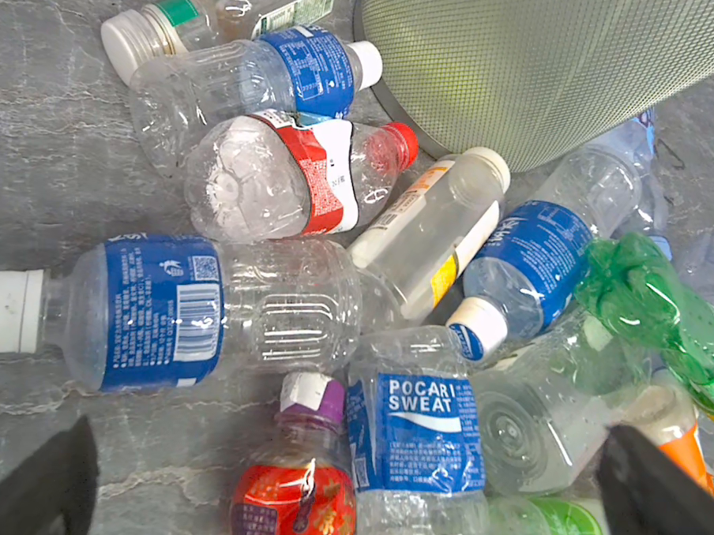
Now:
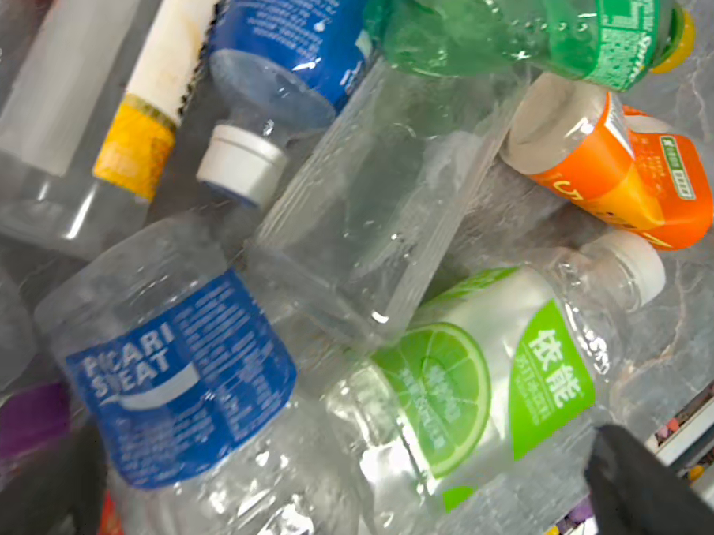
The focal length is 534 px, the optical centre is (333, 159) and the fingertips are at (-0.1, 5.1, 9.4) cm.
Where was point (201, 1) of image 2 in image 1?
[489, 227]
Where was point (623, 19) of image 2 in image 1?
out of view
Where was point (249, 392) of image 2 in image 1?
[476, 460]
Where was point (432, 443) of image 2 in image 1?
out of view
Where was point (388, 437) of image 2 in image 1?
out of view
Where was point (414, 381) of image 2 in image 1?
[560, 526]
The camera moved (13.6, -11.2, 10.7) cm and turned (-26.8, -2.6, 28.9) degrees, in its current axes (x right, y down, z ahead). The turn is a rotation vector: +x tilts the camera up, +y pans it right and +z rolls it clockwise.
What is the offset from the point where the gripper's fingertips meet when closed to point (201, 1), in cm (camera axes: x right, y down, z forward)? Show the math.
Match in image 1: (489, 227)
Lens distortion: small
Without the rotation = (489, 227) rotated by (26.8, 2.6, -28.9) degrees = (478, -123)
Shift in x = 478 - 201 = 277 px
Pixels from centre = 478 - 333 = 145 px
Depth = (focal length × move right - pixels from centre × move ahead) / shift = (534 × 13.6 - 145 × 10.7) / 277 = (7262.4 - 1551.5) / 277 = 5710.9 / 277 = 20.6 cm
Right of the camera ≈ -5.1 cm
Down from the camera ≈ -5.7 cm
From the fingertips = (right, down, depth) - fingertips = (-5.1, -5.7, 20.6) - (-0.1, 5.1, 9.4) = (-5.0, -10.8, 11.2) cm
Would closing now pinch that exact spot? no
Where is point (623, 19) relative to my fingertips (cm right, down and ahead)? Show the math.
Match in image 1: out of view, so can't triangulate
Depth by eye ≈ 17.9 cm
Right of the camera ≈ 9.7 cm
Down from the camera ≈ -4.4 cm
From the fingertips = (right, down, depth) - fingertips = (9.7, -4.4, 17.9) - (-0.1, 5.1, 9.4) = (9.8, -9.5, 8.5) cm
Would closing now pinch that exact spot? no
